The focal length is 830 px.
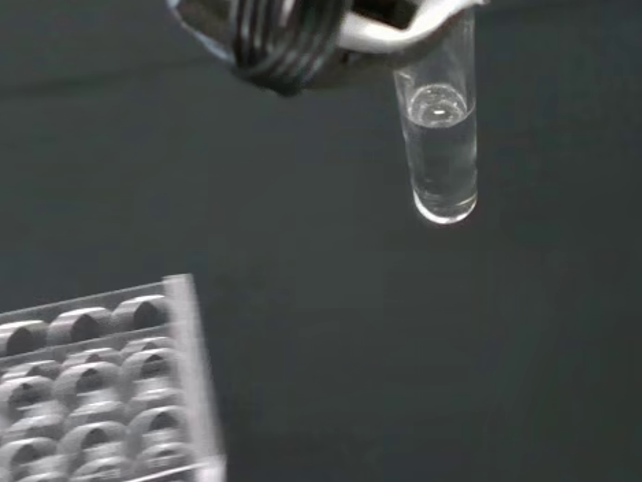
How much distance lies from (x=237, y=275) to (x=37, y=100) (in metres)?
0.169

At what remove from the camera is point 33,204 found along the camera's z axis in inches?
17.56

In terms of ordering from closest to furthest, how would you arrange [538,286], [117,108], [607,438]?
[607,438] → [538,286] → [117,108]

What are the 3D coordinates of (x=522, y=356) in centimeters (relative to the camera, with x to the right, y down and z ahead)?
(10.0, 5.8, 42.1)

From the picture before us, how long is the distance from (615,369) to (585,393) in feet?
0.075

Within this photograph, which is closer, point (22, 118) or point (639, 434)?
point (639, 434)

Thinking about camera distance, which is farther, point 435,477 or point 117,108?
point 117,108

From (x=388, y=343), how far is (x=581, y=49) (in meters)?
0.262

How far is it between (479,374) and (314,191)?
0.136 metres

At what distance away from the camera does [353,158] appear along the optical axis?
0.486 meters

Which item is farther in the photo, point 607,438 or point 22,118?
point 22,118

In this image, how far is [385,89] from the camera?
521 mm

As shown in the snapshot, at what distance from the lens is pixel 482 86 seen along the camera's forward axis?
0.529 metres

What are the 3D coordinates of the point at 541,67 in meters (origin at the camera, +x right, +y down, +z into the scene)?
(0.141, -0.112, 0.543)

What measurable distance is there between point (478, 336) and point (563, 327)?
1.78 inches

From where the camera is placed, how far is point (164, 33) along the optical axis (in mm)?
531

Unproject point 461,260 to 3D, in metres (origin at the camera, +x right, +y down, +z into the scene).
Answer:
(0.076, 0.011, 0.452)

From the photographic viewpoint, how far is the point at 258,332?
0.415m

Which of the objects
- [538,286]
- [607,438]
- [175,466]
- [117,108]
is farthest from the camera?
[117,108]

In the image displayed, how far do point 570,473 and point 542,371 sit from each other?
0.166ft

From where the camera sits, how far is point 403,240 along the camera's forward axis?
456mm

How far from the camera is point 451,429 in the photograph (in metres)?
0.396

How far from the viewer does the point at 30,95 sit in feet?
1.610
